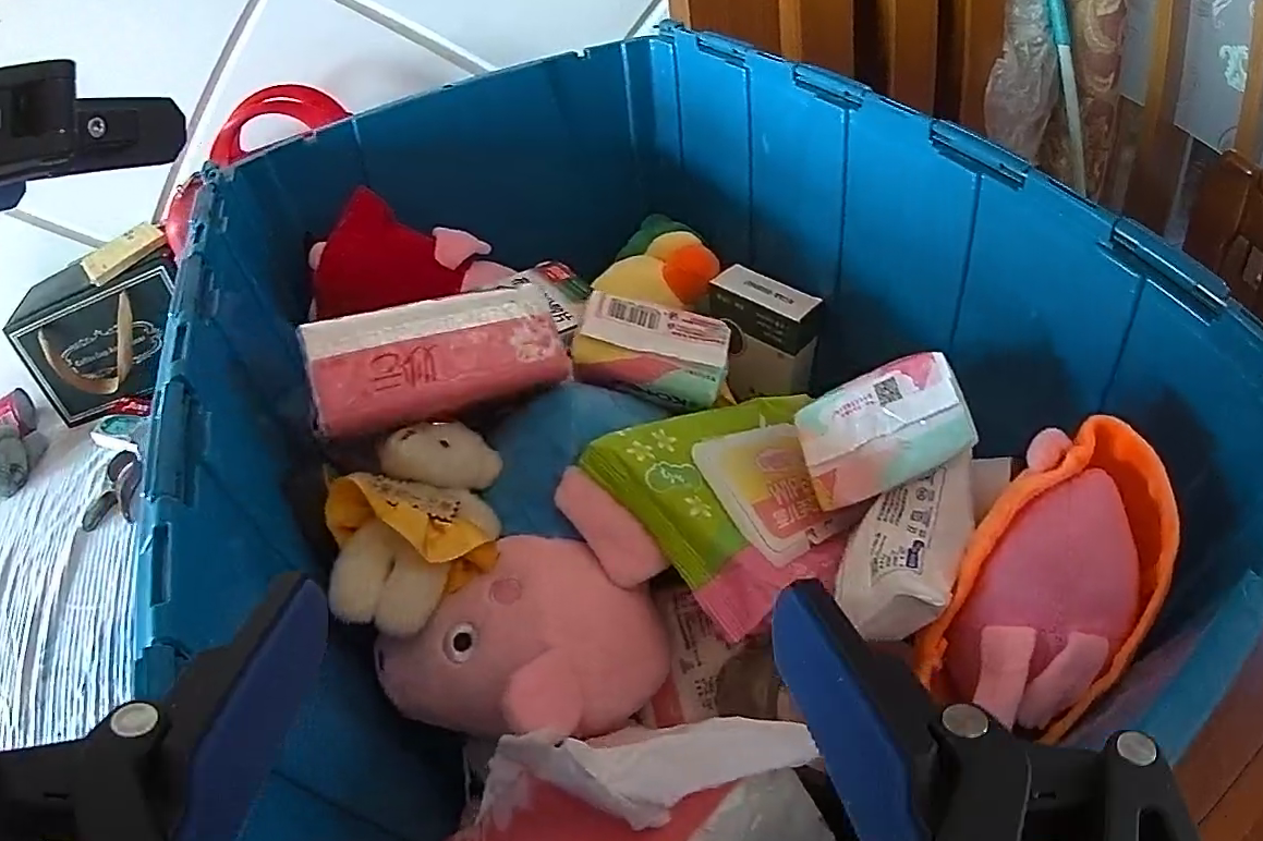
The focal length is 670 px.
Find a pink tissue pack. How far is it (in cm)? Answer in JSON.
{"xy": [438, 357], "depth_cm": 29.4}
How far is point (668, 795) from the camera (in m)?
0.161
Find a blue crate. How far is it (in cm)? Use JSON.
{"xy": [928, 239], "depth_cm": 32.1}
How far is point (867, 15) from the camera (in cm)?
66.4
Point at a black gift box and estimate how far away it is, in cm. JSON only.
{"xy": [87, 342], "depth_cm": 69.4}
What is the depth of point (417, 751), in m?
0.263
